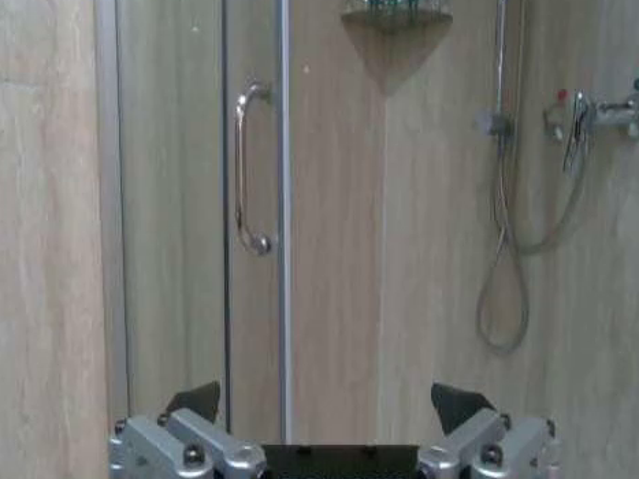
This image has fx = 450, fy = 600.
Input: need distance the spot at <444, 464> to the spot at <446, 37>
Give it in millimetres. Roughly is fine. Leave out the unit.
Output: 1251
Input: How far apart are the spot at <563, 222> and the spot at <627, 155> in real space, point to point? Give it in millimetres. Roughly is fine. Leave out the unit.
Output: 162
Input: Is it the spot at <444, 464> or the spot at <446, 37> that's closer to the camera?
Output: spot at <444, 464>
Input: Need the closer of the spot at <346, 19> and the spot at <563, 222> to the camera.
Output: spot at <563, 222>
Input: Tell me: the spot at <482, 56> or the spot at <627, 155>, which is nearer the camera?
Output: spot at <627, 155>
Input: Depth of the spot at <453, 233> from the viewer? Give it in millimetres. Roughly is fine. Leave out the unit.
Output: 1254
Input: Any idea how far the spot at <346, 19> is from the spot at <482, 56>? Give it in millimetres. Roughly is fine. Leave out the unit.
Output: 373
